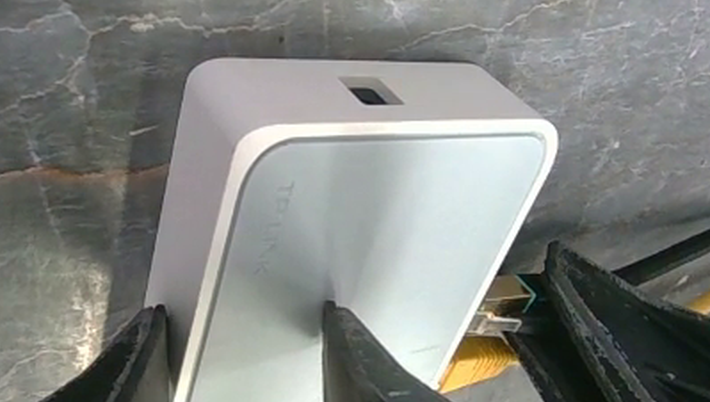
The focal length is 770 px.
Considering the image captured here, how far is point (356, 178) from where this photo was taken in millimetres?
129

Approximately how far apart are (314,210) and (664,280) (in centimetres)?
18.1

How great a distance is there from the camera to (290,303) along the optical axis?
0.458 feet

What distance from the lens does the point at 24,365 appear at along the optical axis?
5.86 inches

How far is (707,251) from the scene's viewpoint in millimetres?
260

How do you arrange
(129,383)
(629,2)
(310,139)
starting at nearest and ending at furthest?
(129,383), (310,139), (629,2)

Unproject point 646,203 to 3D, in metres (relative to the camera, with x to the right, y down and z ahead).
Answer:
(0.082, 0.001, 0.233)

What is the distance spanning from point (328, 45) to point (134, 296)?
6.3 centimetres

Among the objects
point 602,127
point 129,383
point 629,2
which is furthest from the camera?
point 602,127

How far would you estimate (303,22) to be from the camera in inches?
5.25

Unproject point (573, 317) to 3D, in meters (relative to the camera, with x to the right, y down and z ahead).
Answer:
(0.052, 0.029, 0.195)

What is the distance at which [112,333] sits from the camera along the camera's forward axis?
156mm

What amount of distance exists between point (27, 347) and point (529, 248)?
13.3 centimetres

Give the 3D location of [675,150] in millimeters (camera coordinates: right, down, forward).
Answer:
(86, -14, 222)

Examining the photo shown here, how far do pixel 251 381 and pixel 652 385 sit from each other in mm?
101

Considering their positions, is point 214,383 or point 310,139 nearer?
point 310,139

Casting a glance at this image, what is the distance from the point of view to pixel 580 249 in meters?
0.23

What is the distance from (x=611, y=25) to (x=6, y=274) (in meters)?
0.14

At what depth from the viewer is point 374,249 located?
0.14m

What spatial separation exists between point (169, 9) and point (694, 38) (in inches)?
5.20

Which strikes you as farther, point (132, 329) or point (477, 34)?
point (477, 34)

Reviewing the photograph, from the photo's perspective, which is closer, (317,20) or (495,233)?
(317,20)

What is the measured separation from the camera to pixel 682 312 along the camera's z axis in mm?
209
